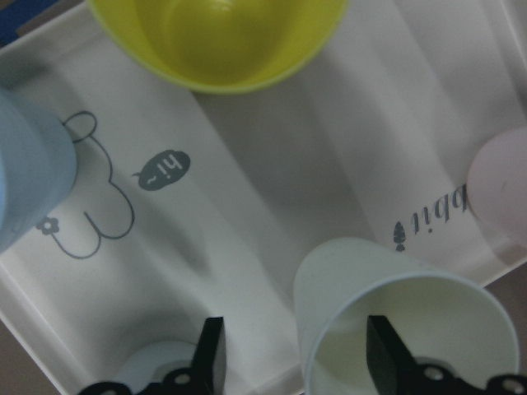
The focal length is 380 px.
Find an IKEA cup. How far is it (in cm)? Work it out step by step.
Position in the image: (447, 320)
Edges: (296, 320), (501, 306)
Apparent size = sqrt((501 - 296)^2 + (320 - 306)^2) = 205 px
Real size ≈ 9.2 cm
Depth = focal length * real size / apparent size = 380 * 9.2 / 205 = 17.1 cm
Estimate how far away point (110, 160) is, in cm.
18.6
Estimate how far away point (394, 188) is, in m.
0.21
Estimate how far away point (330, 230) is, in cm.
20.7
